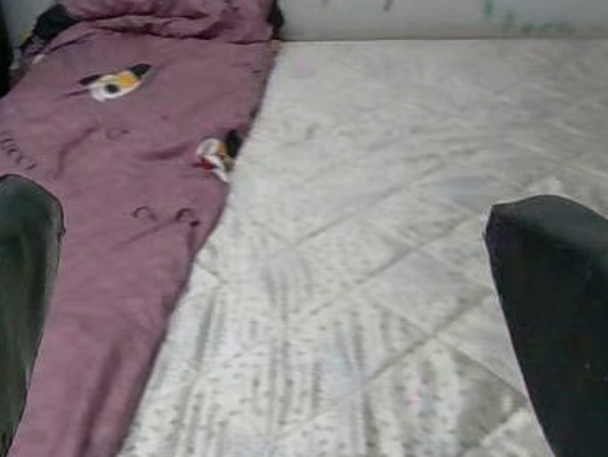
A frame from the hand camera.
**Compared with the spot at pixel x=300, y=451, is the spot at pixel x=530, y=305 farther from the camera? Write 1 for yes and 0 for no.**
0

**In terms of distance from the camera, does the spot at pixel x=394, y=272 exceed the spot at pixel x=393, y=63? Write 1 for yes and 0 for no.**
0

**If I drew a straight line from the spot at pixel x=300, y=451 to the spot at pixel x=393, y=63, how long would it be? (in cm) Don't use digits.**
eighty-two centimetres

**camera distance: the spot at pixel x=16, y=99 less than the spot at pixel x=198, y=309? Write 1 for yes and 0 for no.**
0

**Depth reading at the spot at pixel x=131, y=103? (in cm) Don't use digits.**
one hundred one centimetres

